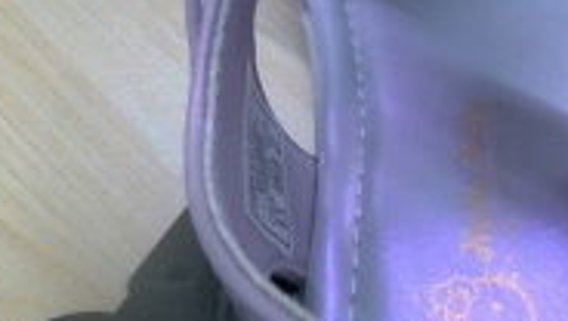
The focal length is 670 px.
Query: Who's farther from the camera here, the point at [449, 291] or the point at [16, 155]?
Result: The point at [16, 155].
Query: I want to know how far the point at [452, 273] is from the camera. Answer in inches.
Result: 3.5 inches.
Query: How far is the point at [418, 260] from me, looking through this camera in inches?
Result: 3.6 inches.
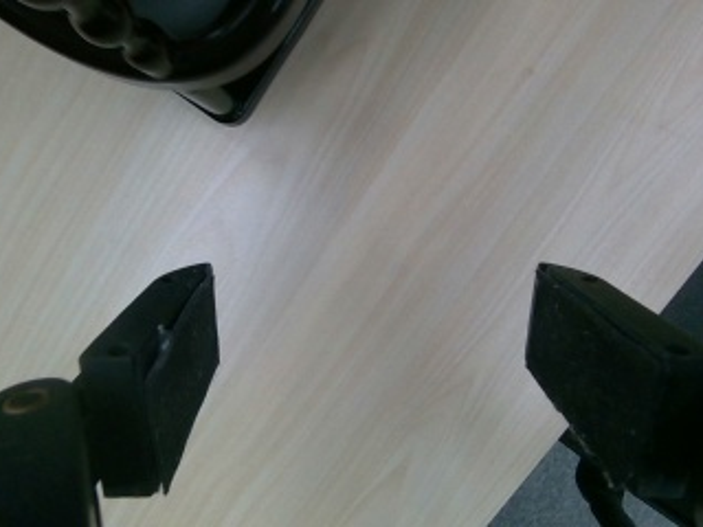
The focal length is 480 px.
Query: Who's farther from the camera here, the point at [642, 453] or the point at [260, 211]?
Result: The point at [260, 211].
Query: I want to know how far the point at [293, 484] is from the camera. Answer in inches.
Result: 12.2 inches.
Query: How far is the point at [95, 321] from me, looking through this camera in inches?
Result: 11.3 inches.
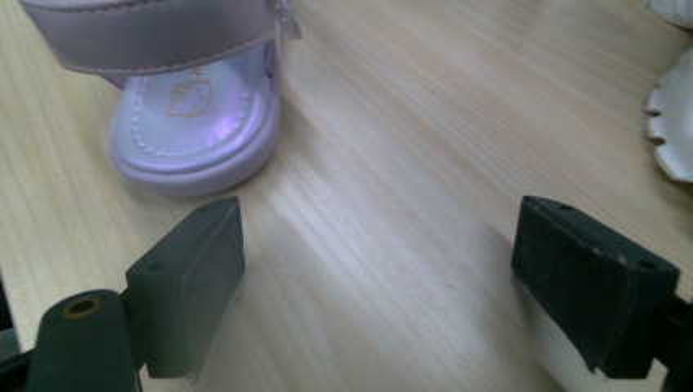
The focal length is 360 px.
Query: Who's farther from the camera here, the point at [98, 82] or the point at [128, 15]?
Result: The point at [98, 82].
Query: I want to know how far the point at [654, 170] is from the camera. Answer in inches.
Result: 4.6 inches.
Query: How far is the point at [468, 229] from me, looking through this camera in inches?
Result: 4.2 inches.
